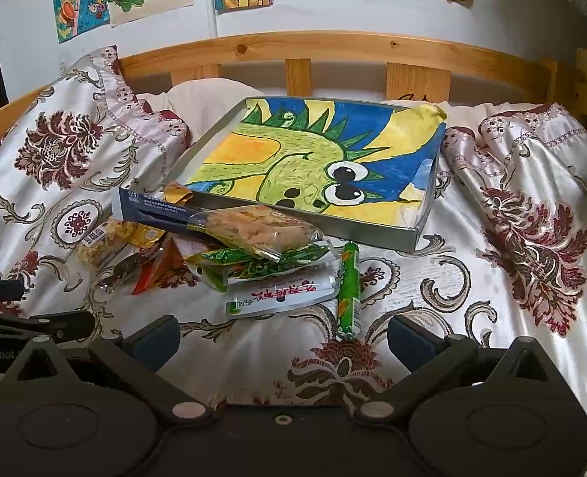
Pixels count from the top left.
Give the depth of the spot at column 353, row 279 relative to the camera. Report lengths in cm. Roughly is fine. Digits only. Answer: 27
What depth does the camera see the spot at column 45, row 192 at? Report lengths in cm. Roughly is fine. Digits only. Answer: 40
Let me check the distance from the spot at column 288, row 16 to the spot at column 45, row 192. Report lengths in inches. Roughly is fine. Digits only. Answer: 22
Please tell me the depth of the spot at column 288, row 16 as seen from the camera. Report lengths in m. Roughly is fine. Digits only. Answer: 0.54
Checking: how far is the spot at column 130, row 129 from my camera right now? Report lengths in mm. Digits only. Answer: 507
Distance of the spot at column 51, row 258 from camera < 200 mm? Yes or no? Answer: No
